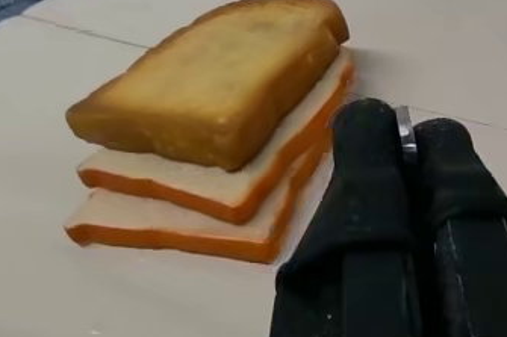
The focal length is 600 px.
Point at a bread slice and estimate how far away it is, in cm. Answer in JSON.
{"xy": [203, 100], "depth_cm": 28.4}
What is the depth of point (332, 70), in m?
0.33
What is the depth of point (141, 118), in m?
0.29
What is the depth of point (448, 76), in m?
0.34
